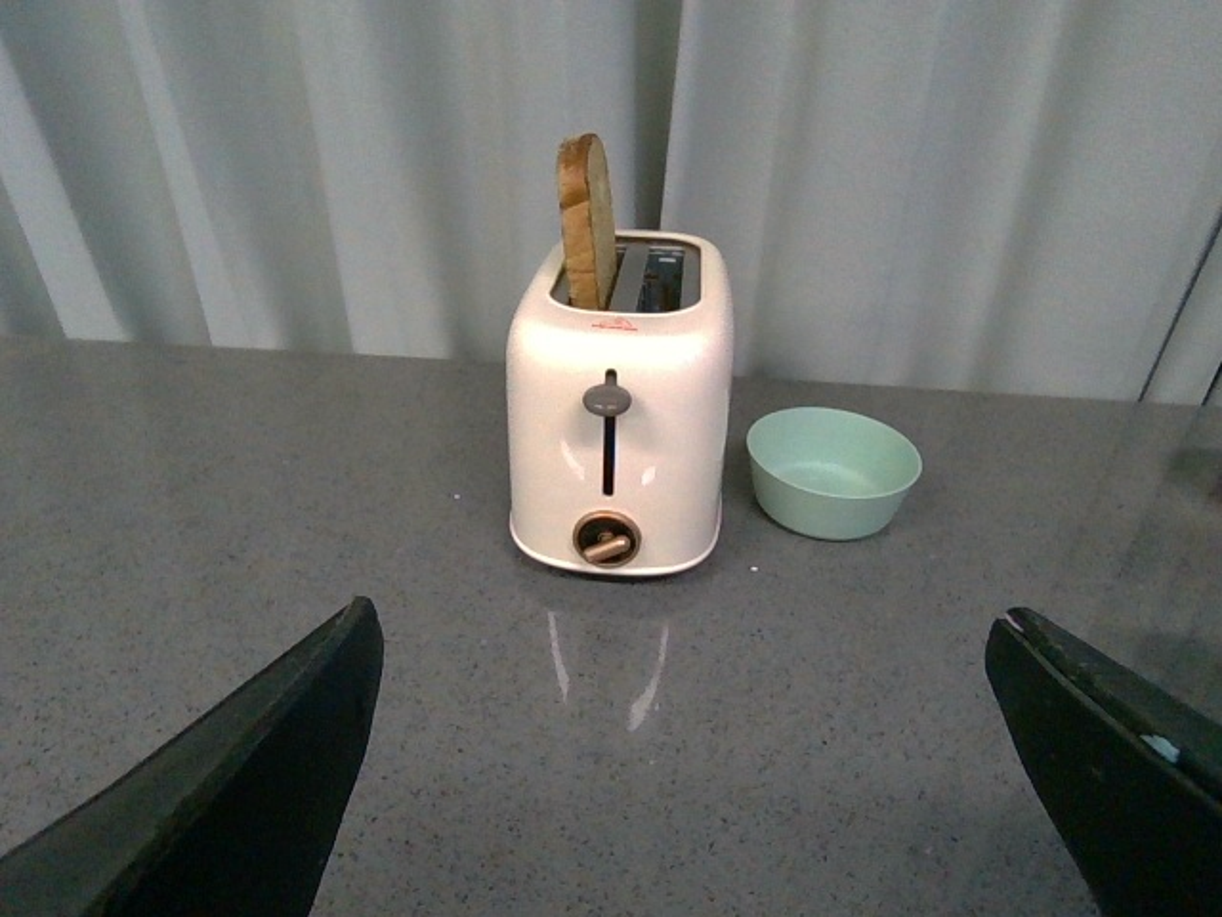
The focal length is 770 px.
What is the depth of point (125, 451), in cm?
60.5
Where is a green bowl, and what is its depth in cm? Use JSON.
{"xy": [833, 472], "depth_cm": 58.7}
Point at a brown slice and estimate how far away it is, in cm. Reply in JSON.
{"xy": [587, 220], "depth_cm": 43.1}
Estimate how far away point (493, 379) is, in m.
0.733
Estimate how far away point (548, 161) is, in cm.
63.4
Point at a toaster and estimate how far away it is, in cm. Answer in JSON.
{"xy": [617, 392], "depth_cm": 37.8}
